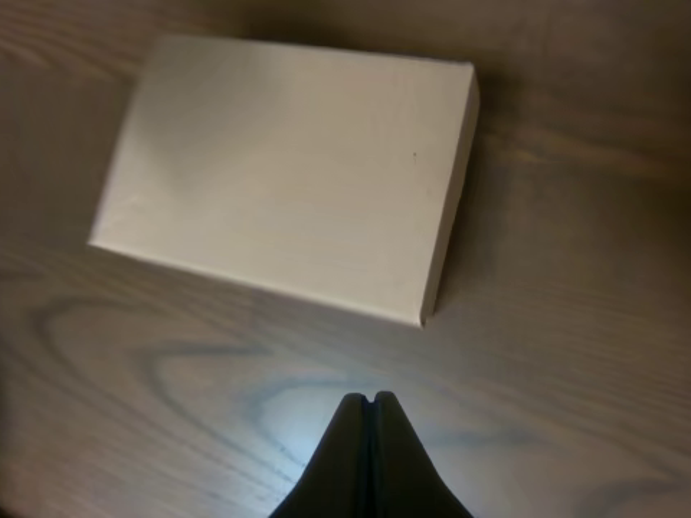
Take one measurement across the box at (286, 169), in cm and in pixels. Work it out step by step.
Real size ≈ 13.5 cm
Edge pixels: (258, 286), (316, 47)
Apparent size = √((316 - 258)² + (286 - 47)²) = 246 px
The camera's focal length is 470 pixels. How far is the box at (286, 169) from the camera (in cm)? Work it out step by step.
Depth = focal length × real size / apparent size = 470 × 13.5 / 246 = 25.8 cm
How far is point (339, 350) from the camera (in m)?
0.336
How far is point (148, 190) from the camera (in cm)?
26.7
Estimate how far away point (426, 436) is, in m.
0.316
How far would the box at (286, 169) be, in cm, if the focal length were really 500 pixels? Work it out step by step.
Depth = focal length × real size / apparent size = 500 × 13.5 / 246 = 27.4 cm
